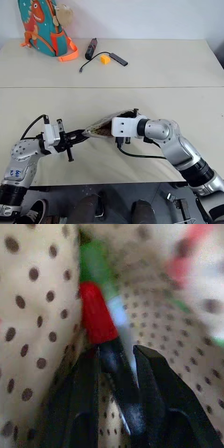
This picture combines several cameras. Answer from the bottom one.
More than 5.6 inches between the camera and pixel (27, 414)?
No
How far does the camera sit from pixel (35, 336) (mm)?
About 64 millimetres
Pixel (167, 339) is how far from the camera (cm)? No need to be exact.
About 11 centimetres
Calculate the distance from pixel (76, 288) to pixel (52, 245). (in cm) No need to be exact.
About 2 centimetres
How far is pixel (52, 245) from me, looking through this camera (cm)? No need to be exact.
About 6 centimetres
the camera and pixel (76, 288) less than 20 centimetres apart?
Yes
